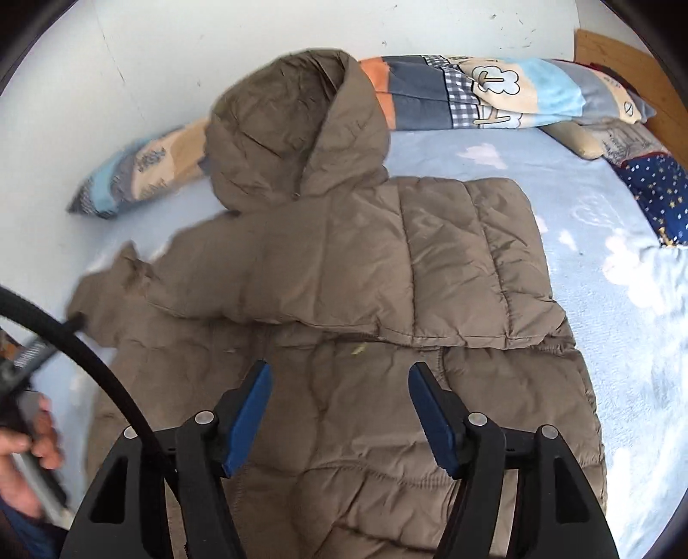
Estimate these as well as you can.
### From the viewpoint of this shot, is the olive-brown quilted hooded jacket located at (344, 275) under 9.8 cm away?
No.

### Between the surface at (396, 400) and the surface at (174, 341), what's closest to the camera?
surface at (396, 400)

### Does the surface at (444, 201) sit beyond the 10 cm mark from the camera?
Yes.

